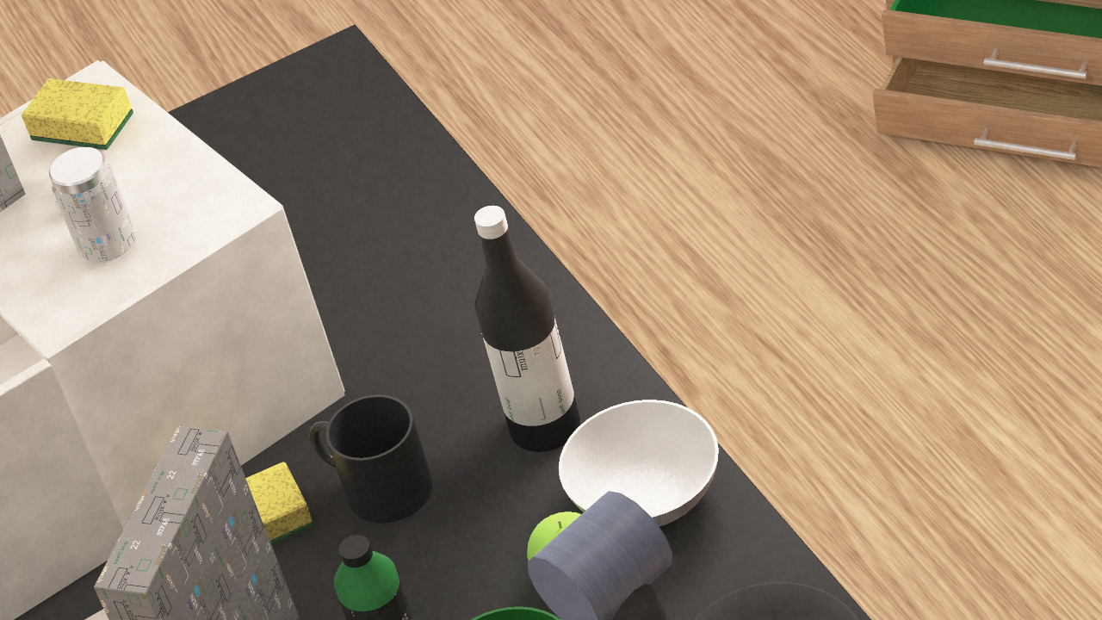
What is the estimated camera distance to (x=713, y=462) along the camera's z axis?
2.65 metres

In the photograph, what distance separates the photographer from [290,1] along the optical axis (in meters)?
4.84

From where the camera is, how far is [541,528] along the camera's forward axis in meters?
2.60

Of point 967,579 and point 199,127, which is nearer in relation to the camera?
point 199,127

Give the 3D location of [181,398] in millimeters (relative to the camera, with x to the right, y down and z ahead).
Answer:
(-381, 91, 2729)

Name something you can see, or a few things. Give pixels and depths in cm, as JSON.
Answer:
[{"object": "bottle", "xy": [523, 343], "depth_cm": 265.6}, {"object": "mug", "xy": [376, 457], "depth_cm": 266.6}]

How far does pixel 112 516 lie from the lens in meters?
2.73

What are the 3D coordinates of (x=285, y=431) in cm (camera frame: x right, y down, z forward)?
(-28.6, 13.1, 284.9)

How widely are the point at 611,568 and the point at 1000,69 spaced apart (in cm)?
218.2

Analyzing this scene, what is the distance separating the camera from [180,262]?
104.78 inches

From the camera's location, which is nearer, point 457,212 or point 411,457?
point 411,457

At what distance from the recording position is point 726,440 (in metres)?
3.87

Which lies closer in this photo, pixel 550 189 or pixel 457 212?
pixel 457 212

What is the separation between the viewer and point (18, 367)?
2.99 m

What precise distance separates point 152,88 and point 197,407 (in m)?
2.07

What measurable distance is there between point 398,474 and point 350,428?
8.7 centimetres

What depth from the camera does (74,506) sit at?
2697 millimetres

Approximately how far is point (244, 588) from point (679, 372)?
1545 millimetres
